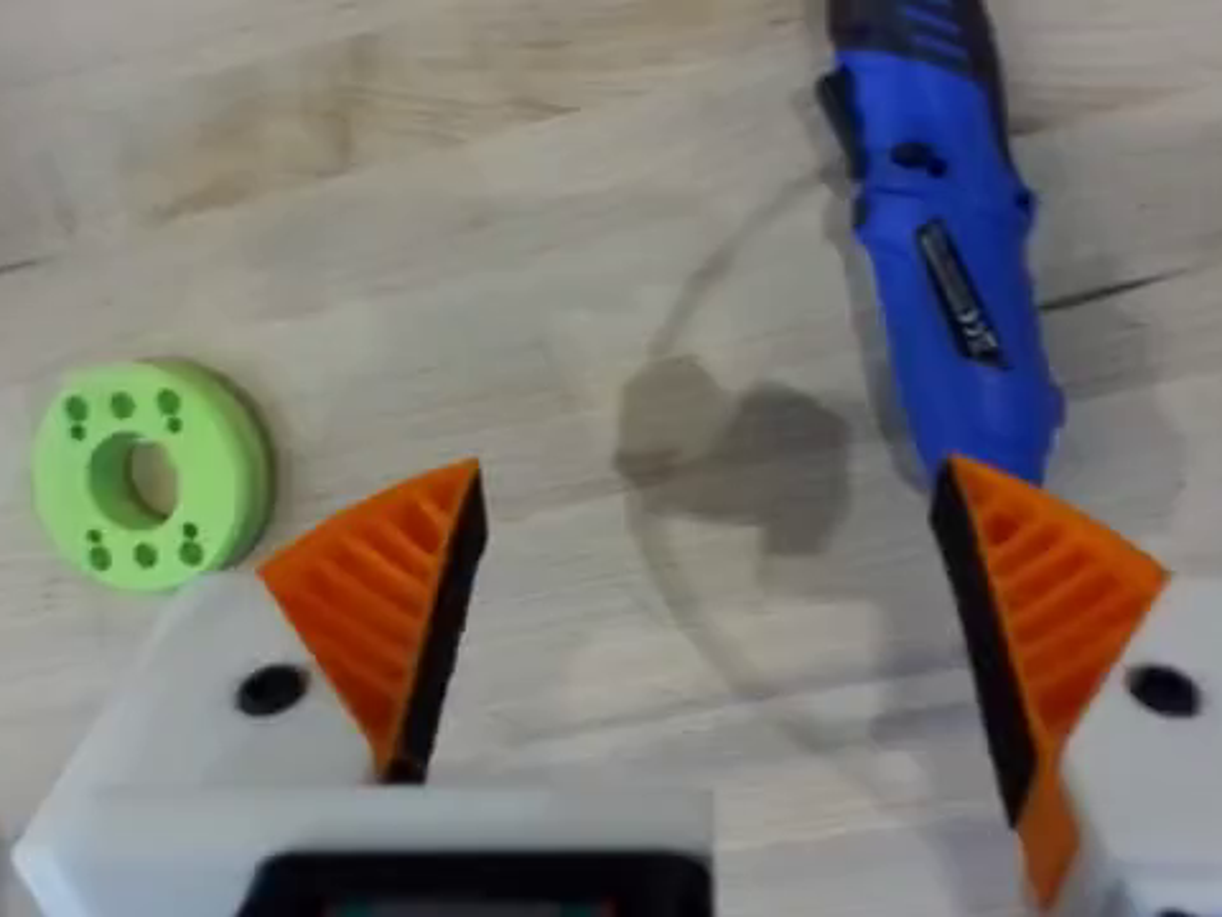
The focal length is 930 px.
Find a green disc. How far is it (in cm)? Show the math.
Location: (131, 408)
Opposite edges: (34, 476), (271, 476)
Size in the image = 271 - 34 = 237 px
True size ≈ 9.1 cm
Distance = focal length * true size / size in the image = 930 * 9.1 / 237 = 35.7 cm
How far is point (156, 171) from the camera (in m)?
0.356
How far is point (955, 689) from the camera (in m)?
0.341
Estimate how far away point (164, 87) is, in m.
0.352
